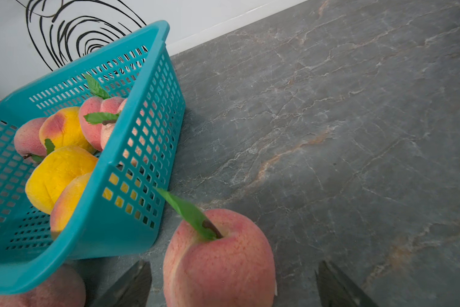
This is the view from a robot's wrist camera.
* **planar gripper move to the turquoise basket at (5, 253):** left by 32.2 centimetres, down by 18.2 centimetres
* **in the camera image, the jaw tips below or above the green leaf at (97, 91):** below
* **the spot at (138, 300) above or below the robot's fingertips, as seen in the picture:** below
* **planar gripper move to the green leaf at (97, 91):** left by 19.3 centimetres, up by 0.6 centimetres
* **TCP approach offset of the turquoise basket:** 11.7 centimetres
